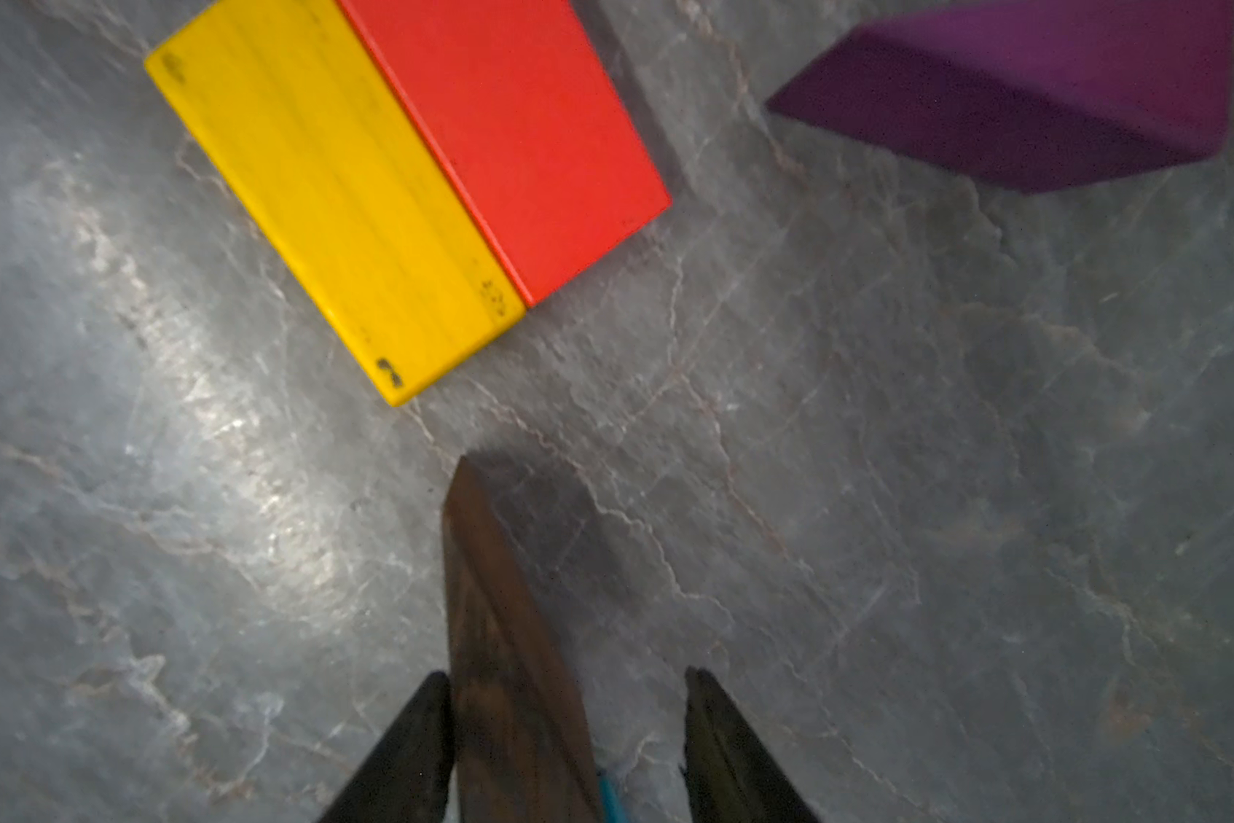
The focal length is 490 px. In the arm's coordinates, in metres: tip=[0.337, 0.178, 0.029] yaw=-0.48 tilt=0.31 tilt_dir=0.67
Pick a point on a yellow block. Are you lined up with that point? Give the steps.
Yellow block: at (331, 188)
Going straight down, the gripper lands at: (553, 651)
Gap right in the picture: about -0.038 m
Gap up in the picture: about 0.087 m
Picture right, in the arm's axes = (cos(yaw), sin(yaw)) = (cos(-0.48), sin(-0.48)) = (0.887, -0.462)
Picture up, in the arm's axes = (-sin(yaw), cos(yaw)) = (0.462, 0.887)
Move = gap right * picture right + gap up * picture up = -0.038 * (0.887, -0.462) + 0.087 * (0.462, 0.887) = (0.006, 0.095) m
New position = tip + move = (0.337, 0.178) + (0.006, 0.095) = (0.343, 0.273) m
Distance to move = sqrt(0.006^2 + 0.095^2) = 0.095 m
Lined up (within 0.02 m)? 0.095 >= 0.02, so no
